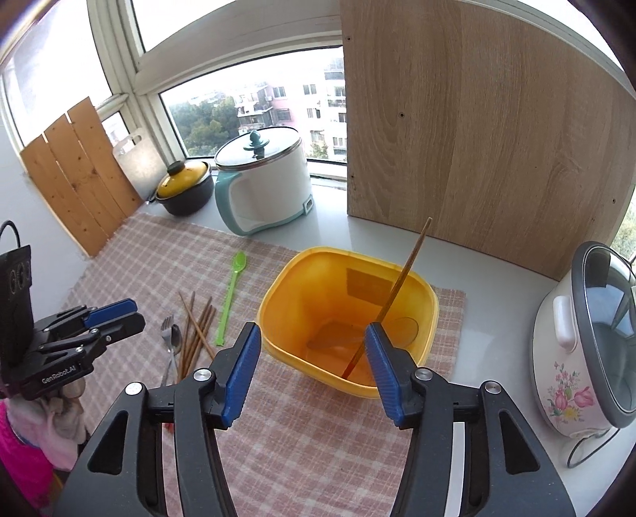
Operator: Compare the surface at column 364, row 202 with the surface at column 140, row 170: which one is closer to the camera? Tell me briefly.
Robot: Pretty sure it's the surface at column 364, row 202.
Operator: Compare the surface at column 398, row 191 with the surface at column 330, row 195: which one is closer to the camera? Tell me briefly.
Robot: Pretty sure it's the surface at column 398, row 191.
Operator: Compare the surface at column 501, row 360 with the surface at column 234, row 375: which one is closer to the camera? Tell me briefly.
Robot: Pretty sure it's the surface at column 234, row 375.
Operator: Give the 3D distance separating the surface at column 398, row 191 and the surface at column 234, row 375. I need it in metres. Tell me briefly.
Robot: 0.385 m
